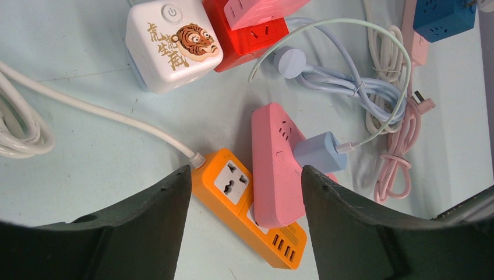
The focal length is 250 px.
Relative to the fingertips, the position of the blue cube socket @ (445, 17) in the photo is higher.
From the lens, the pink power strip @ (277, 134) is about 273 millimetres away.
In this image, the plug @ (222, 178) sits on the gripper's left.
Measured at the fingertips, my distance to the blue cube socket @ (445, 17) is 427 millimetres.
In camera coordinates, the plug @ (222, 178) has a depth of 249 millimetres.
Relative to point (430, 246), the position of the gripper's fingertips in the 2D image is higher.
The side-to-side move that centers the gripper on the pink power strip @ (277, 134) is 32 millimetres right.
